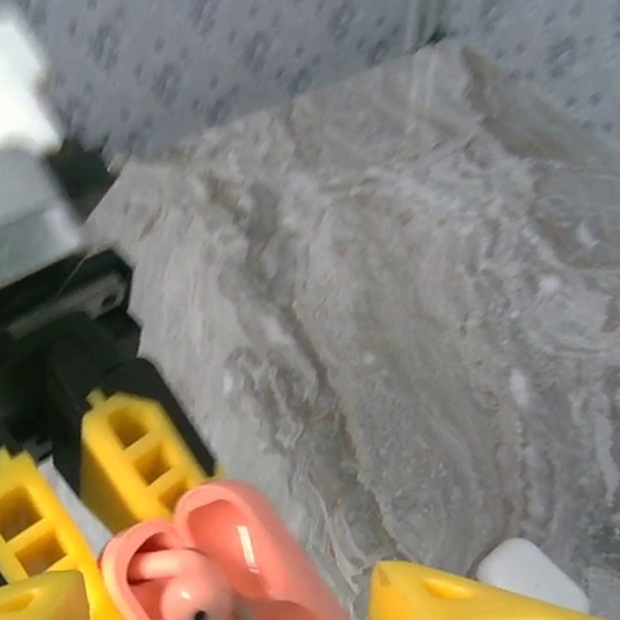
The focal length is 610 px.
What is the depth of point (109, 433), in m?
0.155
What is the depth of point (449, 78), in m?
0.690
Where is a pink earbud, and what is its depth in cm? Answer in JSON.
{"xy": [197, 597], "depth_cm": 12.8}
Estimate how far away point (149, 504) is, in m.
0.154
